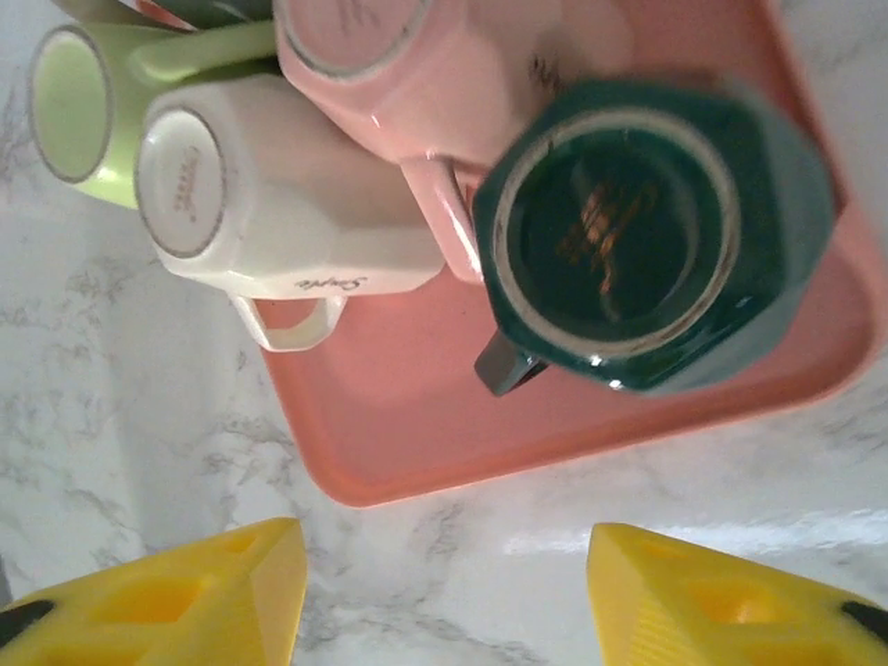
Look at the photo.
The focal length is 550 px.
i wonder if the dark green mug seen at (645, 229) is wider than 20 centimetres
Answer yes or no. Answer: No.
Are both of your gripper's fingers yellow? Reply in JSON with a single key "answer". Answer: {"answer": "yes"}
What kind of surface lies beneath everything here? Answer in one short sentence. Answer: It is a white surface with a grey marble pattern.
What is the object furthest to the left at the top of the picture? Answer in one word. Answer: Mug
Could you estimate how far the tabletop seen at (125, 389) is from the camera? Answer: Approximately 40.8 centimetres.
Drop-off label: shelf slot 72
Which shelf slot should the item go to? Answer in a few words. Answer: Shelf slot 72
